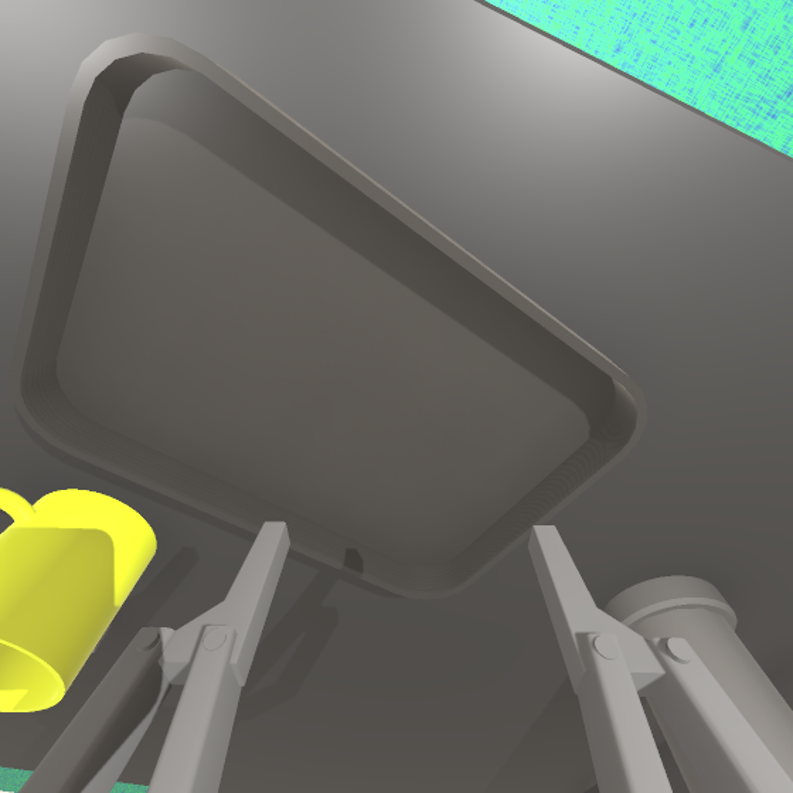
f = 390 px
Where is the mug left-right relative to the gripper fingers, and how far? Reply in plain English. I'd say 180 millimeters to the left.
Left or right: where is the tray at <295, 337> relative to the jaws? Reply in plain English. It's left for the tray.
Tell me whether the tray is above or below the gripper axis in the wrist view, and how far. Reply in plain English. Just 23 millimeters up.
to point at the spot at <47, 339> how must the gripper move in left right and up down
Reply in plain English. Move 171 millimeters to the left and 26 millimeters up to align with the spot at <47, 339>.
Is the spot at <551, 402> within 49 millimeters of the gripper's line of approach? No
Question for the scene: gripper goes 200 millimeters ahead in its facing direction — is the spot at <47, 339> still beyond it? No
